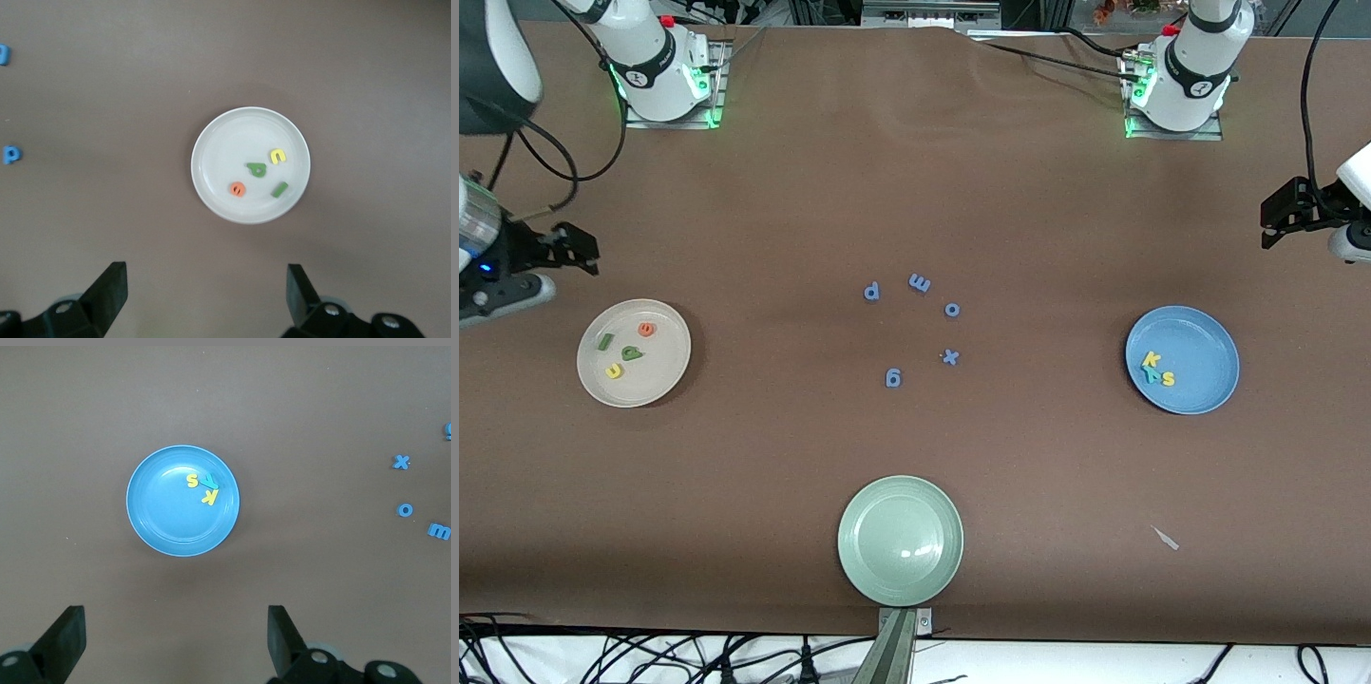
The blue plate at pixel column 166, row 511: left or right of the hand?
left
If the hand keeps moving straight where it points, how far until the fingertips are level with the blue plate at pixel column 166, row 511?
398 millimetres
